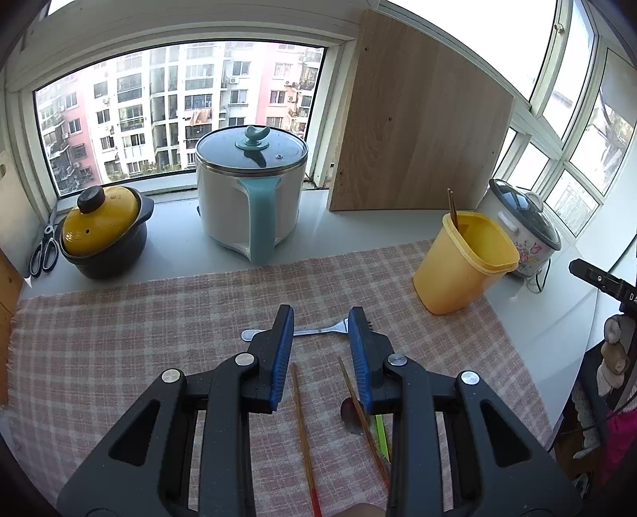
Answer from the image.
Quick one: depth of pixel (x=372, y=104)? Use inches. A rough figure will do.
15in
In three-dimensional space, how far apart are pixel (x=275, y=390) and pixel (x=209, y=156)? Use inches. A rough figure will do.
12in
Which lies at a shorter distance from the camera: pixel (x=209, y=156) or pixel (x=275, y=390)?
Pixel (x=275, y=390)
